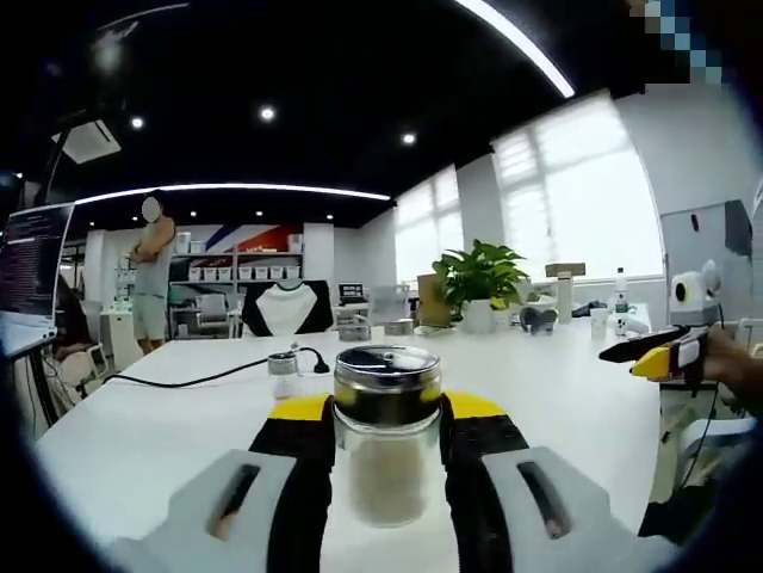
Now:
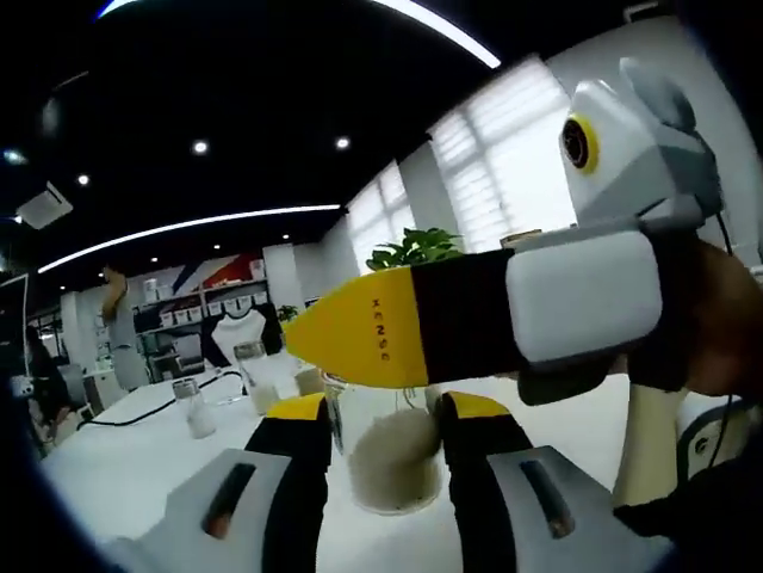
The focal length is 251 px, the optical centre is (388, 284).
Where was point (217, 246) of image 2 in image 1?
[259, 213]
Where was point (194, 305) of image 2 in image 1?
[224, 265]
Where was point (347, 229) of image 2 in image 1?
[392, 223]
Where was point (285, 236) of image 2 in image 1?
[329, 217]
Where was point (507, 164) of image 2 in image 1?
[563, 192]
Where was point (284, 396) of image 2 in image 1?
hidden
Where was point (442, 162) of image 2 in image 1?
[501, 178]
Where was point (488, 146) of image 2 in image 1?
[548, 171]
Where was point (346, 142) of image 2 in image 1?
[412, 139]
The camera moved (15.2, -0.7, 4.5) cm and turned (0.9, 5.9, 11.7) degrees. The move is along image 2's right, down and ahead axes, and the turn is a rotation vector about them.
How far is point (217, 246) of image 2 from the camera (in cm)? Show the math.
Same point in image 1: (259, 213)
Lens distortion: too large to triangulate
Depth ≈ 440.3 cm
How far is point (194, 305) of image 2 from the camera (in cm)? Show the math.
Same point in image 1: (224, 265)
Lens distortion: too large to triangulate
Depth ≈ 392.2 cm
